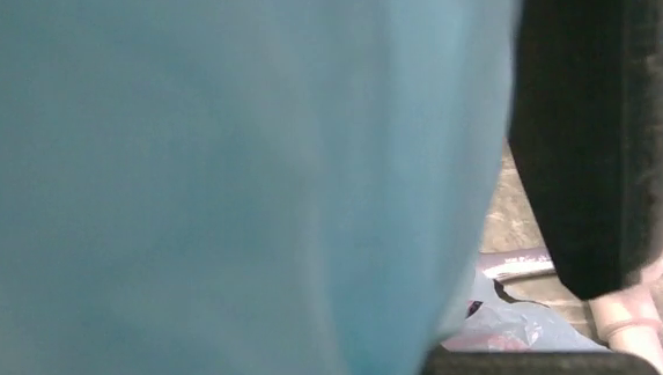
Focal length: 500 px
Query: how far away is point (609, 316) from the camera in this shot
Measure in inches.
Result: 10.4 inches.
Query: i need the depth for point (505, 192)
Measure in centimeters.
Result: 36.4 centimeters.
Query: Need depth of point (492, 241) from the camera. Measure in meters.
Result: 0.336 meters.
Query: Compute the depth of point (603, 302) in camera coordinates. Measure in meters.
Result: 0.270 meters.
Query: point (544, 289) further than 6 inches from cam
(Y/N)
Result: Y.
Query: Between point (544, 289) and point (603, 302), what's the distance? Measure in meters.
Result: 0.042 meters.
